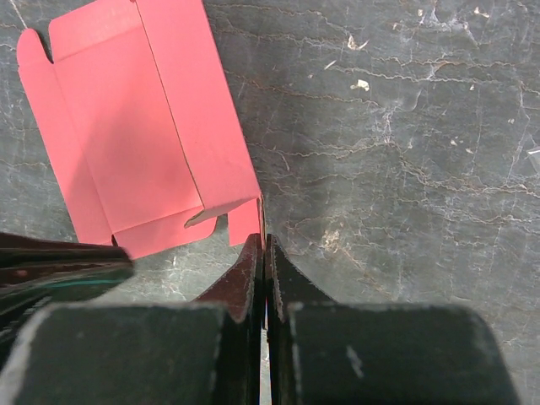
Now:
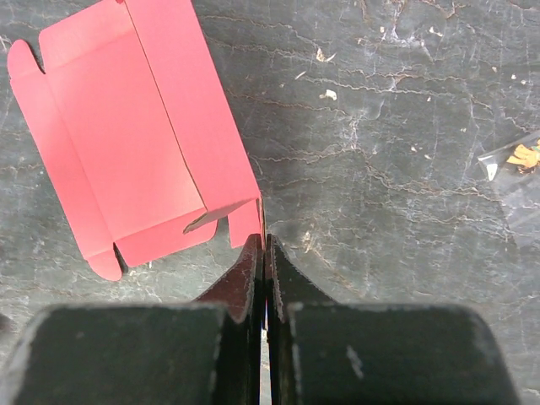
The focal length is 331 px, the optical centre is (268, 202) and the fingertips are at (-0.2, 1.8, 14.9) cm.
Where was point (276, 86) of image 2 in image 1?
[304, 76]
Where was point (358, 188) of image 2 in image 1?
[391, 185]
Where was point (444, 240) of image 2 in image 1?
[486, 241]
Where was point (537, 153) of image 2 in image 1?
out of view
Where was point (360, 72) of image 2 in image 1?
[395, 60]
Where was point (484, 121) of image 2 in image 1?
[536, 111]
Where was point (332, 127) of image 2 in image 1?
[363, 120]
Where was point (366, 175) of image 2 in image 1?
[400, 171]
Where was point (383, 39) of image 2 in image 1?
[421, 23]
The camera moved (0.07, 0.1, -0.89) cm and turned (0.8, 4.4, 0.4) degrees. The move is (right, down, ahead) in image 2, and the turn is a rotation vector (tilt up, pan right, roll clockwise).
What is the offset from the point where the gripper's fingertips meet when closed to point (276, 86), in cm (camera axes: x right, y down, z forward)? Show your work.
In image 1: (304, 76)
Lens distortion: small
Without the rotation = (304, 76) rotated by (-0.8, -4.4, -0.4) degrees = (277, 82)
Parallax in y = 82 - 86 = -4 px, too small to triangulate
Depth by eye ≈ 21.1 cm
Right of the camera = (x - centre x) * depth / focal length = (276 - 268) * 21.1 / 331 = 0.5 cm
Down from the camera = (y - centre y) * depth / focal length = (86 - 202) * 21.1 / 331 = -7.4 cm
From the fingertips = (right, down, depth) - fingertips = (0.5, -7.4, 21.1) - (-0.2, 1.8, 14.9) = (0.7, -9.2, 6.2) cm
Between the fingers? no
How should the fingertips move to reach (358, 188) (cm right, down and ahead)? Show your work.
In image 1: (391, 185)
Lens distortion: small
Without the rotation = (391, 185) rotated by (-0.8, -4.4, -0.4) degrees = (363, 189)
Parallax in x = 363 - 358 = 5 px, too small to triangulate
Depth by eye ≈ 21.6 cm
Right of the camera = (x - centre x) * depth / focal length = (358 - 268) * 21.6 / 331 = 5.9 cm
Down from the camera = (y - centre y) * depth / focal length = (188 - 202) * 21.6 / 331 = -0.9 cm
From the fingertips = (right, down, depth) - fingertips = (5.9, -0.9, 21.6) - (-0.2, 1.8, 14.9) = (6.1, -2.7, 6.7) cm
Between the fingers? no
